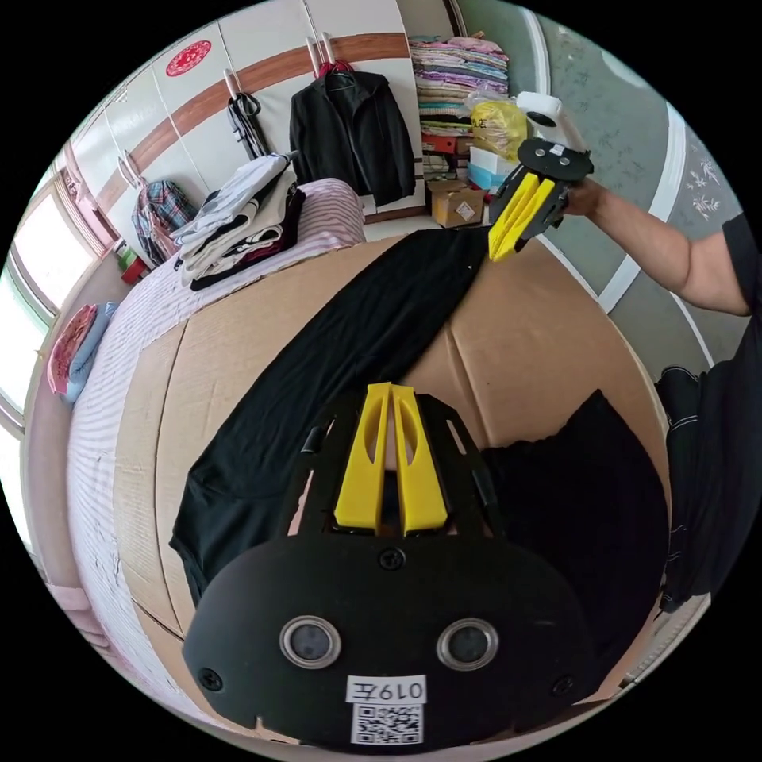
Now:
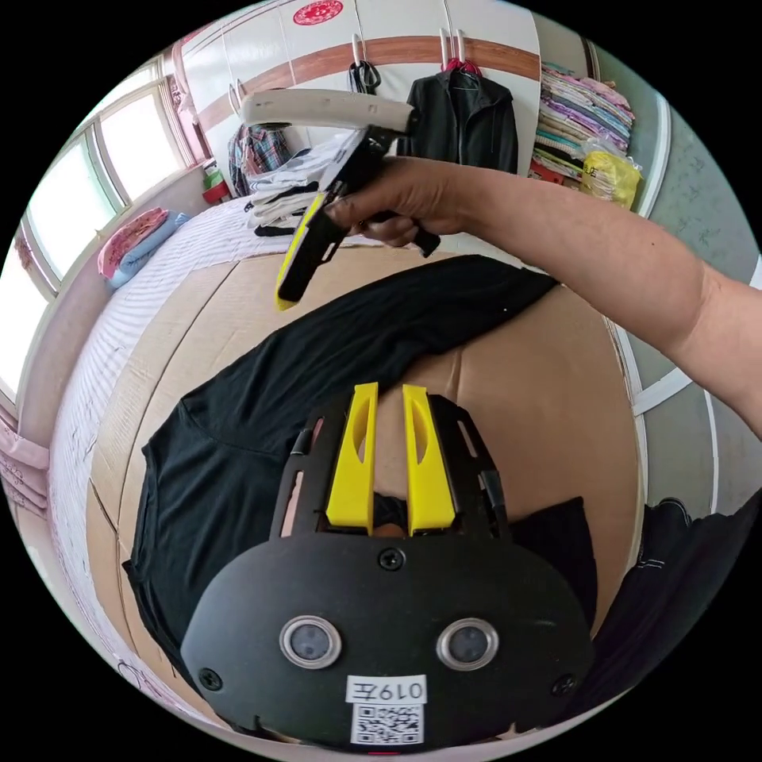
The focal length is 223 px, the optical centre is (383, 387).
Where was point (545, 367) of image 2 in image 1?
[521, 301]
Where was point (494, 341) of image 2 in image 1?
[470, 296]
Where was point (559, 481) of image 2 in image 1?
[578, 386]
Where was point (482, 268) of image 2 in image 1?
[428, 240]
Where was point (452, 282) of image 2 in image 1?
[410, 260]
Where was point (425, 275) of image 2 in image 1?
[384, 264]
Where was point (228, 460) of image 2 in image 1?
[271, 513]
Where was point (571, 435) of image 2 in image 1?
[567, 346]
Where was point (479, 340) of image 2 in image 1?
[457, 299]
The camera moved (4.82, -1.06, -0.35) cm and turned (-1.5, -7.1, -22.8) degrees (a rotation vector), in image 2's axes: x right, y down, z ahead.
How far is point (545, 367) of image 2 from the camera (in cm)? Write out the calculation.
In image 1: (521, 301)
Lens distortion: too large to triangulate
Depth ≈ 22.3 cm
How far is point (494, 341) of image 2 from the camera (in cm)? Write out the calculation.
In image 1: (470, 296)
Lens distortion: too large to triangulate
Depth ≈ 24.4 cm
